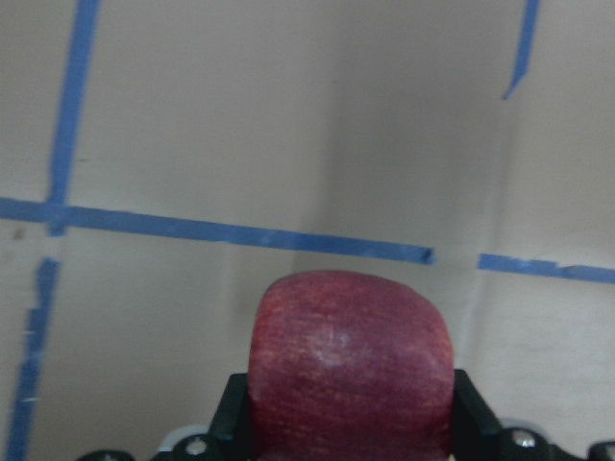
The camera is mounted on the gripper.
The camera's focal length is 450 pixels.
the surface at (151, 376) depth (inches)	9
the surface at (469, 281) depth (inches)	11
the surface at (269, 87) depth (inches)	9
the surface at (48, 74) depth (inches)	8
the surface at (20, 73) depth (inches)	8
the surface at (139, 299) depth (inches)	9
